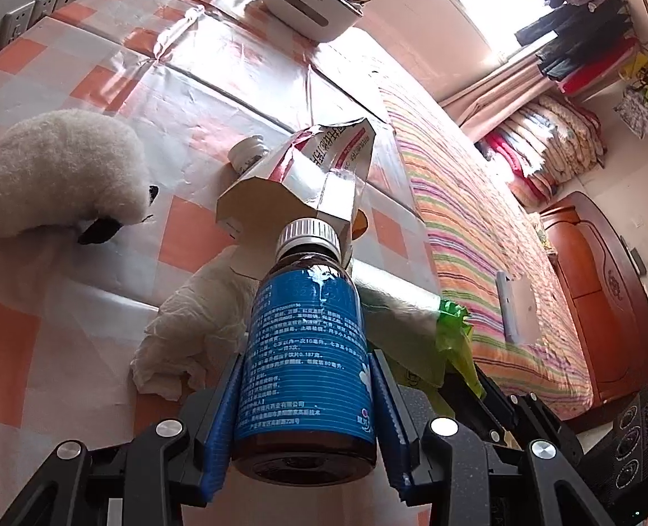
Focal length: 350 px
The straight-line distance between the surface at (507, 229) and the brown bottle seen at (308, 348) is 49 inches.
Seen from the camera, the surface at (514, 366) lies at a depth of 22 inches.
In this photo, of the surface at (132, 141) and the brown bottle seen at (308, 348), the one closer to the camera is the brown bottle seen at (308, 348).
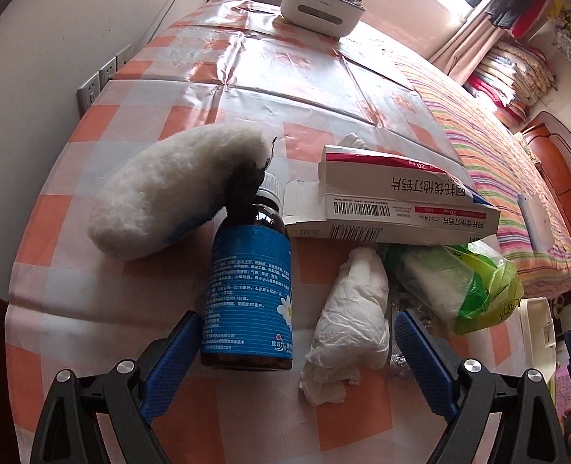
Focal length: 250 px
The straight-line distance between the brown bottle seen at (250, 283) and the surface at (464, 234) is 5 inches.
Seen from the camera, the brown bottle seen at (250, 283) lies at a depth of 4 inches.
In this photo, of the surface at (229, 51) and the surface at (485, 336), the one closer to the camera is the surface at (485, 336).
